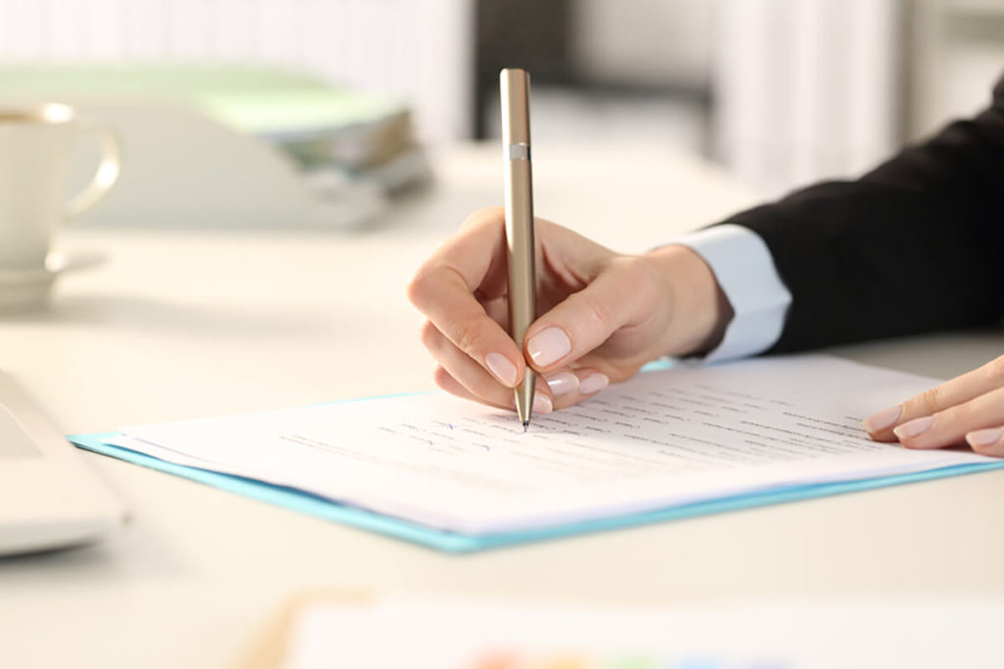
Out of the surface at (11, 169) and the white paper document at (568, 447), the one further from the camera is the surface at (11, 169).
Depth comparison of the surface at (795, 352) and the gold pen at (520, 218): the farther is the surface at (795, 352).
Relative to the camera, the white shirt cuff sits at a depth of 86.0cm.
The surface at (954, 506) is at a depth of 64.8cm.
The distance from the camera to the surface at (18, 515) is 59.7cm.
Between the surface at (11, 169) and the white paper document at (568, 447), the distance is 38.2cm.
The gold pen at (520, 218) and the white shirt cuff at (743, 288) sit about 15.0cm from each other.
